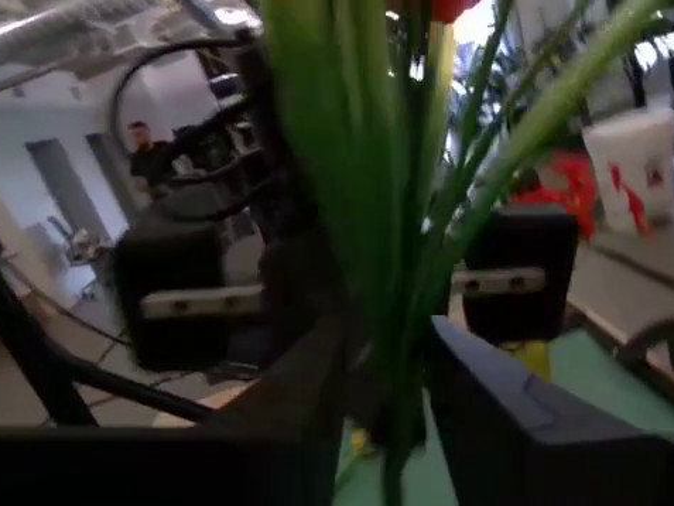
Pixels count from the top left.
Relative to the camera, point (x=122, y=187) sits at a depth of 5.79 metres.
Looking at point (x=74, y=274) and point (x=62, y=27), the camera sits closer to point (x=62, y=27).
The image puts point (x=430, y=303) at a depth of 0.11 metres.
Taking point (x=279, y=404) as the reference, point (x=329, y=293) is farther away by 0.10 metres.
